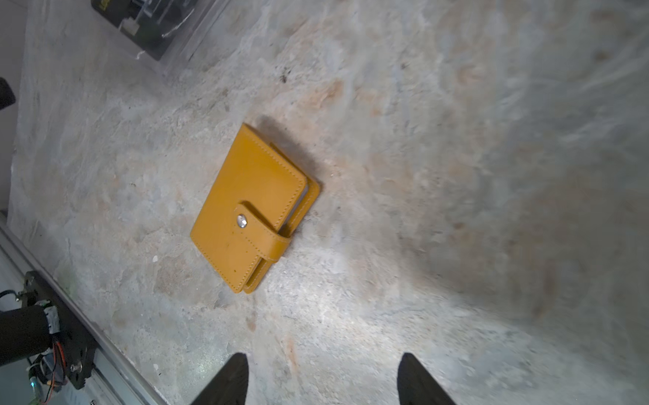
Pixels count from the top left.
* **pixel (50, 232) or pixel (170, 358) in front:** pixel (170, 358)
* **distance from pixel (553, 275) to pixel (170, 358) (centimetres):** 32
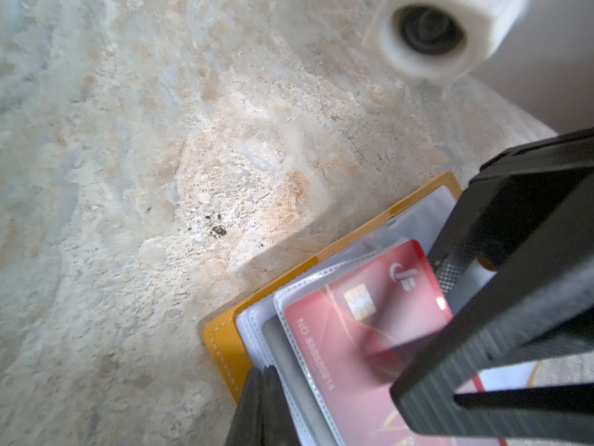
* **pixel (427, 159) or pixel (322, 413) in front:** pixel (322, 413)
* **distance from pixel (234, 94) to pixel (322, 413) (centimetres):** 14
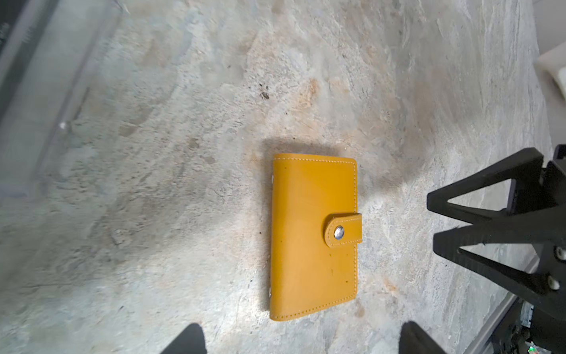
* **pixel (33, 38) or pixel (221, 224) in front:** pixel (33, 38)
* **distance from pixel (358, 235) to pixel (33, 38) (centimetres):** 21
